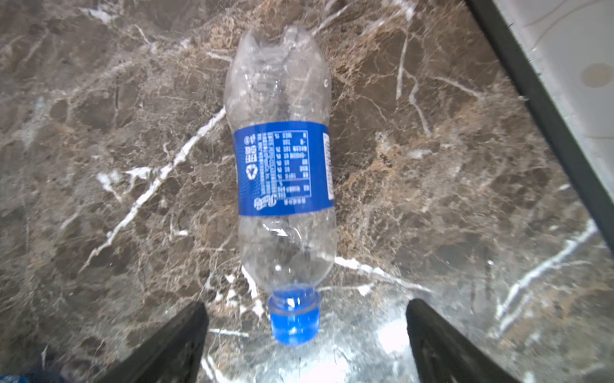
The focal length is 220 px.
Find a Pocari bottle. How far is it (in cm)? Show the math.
Position in the image: (278, 78)
Edge pixels: (275, 44), (287, 344)
Size in the image = √((287 − 275)² + (344 − 44)²) = 300 px
Actual size ≈ 15.7 cm
Distance = focal length × actual size ÷ size in the image = 220 × 15.7 ÷ 300 = 11.5 cm
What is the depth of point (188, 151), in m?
0.17
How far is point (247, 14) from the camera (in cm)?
16.6
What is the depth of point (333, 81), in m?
0.16
